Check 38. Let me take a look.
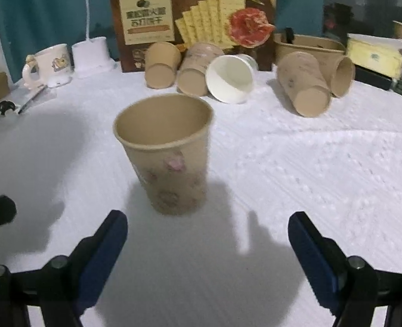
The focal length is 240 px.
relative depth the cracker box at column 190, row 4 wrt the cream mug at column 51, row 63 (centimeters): -9
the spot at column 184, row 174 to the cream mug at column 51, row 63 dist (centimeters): 52
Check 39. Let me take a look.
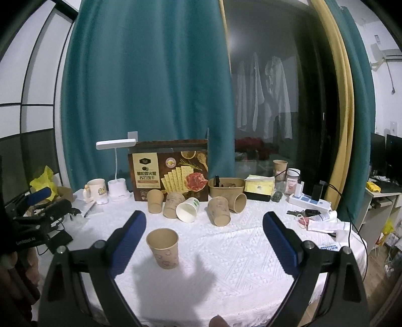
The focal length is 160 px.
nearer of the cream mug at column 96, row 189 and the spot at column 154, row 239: spot at column 154, row 239
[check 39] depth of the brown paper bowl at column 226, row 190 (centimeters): 64
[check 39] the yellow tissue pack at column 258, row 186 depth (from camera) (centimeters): 60
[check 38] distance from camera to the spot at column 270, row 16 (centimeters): 37
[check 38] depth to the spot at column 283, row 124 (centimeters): 29
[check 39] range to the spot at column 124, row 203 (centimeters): 60
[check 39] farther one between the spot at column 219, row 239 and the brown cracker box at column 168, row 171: brown cracker box at column 168, row 171
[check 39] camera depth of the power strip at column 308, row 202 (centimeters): 50
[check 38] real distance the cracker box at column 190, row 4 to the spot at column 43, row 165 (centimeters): 37
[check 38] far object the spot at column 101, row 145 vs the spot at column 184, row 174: spot at column 101, row 145
